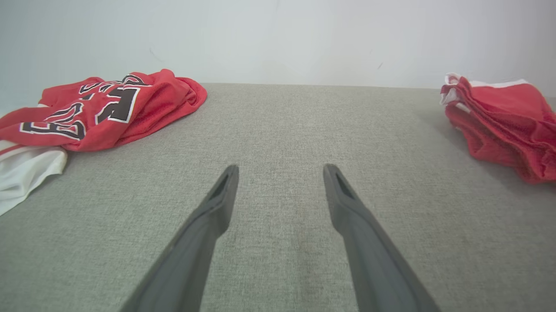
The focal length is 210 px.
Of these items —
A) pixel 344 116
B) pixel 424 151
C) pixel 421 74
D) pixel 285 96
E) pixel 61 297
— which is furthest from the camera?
pixel 421 74

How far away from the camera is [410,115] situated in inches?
11.38

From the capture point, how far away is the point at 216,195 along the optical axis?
0.086m

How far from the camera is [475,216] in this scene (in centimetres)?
16.9

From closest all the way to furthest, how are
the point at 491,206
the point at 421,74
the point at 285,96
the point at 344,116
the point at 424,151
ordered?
the point at 491,206, the point at 424,151, the point at 344,116, the point at 285,96, the point at 421,74

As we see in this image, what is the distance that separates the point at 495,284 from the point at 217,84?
451mm

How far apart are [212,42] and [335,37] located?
302 mm

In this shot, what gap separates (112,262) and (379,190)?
0.726 feet

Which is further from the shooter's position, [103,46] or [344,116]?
[103,46]

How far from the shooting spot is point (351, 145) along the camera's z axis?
0.758 feet

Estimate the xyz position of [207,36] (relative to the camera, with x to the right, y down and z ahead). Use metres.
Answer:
(-0.169, -0.315, 0.495)

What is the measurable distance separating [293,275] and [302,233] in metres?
0.031

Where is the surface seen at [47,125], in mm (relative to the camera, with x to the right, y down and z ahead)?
(-247, -43, 210)

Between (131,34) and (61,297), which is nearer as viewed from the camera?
(61,297)

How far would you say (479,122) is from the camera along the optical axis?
0.667 ft

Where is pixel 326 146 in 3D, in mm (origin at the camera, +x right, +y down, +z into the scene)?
(54, -22, 231)

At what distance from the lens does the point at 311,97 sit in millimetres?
336

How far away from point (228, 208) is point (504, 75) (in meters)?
0.831

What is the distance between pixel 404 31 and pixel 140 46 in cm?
65.0

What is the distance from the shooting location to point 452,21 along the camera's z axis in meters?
0.466

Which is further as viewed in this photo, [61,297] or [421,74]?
[421,74]

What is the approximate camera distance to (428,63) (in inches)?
20.69

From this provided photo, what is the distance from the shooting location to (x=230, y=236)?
6.28 inches
